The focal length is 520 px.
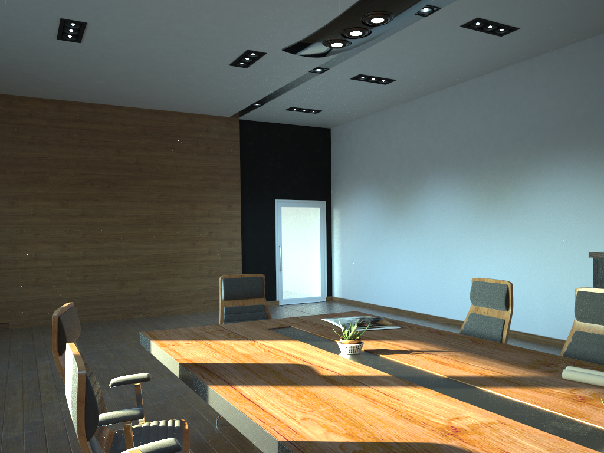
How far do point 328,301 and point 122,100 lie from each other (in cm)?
565

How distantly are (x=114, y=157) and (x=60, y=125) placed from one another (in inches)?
37.7

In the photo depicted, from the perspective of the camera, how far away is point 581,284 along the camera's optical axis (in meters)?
6.29

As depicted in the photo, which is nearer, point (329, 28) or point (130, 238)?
point (329, 28)

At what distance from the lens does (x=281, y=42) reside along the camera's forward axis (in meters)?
6.16

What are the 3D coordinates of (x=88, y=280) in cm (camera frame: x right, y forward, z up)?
(-363, 888, -51)

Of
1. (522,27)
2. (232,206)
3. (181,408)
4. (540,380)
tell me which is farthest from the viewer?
(232,206)

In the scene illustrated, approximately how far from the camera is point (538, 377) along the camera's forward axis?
2351 mm

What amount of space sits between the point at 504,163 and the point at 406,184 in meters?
2.10

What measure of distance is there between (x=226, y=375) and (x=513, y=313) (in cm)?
574

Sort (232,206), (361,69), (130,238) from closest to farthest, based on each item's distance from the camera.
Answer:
1. (361,69)
2. (130,238)
3. (232,206)

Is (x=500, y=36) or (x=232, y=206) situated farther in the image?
(x=232, y=206)

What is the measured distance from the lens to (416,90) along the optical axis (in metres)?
8.31

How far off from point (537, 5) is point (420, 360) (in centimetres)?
431

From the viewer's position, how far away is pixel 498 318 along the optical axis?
3.60m

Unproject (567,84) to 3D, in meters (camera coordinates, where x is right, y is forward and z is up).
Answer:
(3.24, 6.39, 2.03)

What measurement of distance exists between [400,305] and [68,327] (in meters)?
7.45

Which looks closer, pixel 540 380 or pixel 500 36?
pixel 540 380

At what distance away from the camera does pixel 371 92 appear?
8412 millimetres

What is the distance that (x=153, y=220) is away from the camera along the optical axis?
938 cm

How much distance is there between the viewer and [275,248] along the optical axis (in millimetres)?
10650

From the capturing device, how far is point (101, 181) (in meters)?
8.94

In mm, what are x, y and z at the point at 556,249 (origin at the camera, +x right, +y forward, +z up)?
(3202, 6574, 11)
